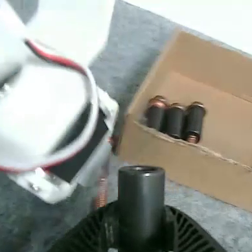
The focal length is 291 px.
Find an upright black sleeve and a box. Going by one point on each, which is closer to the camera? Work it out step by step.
Upright black sleeve: at (140, 207), depth ≈ 10.7 cm
Box: at (214, 173), depth ≈ 22.2 cm
Comparison: 10.7 < 22.2
Answer: upright black sleeve
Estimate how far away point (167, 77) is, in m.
0.335
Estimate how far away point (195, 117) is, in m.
0.276
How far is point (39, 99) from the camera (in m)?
0.114
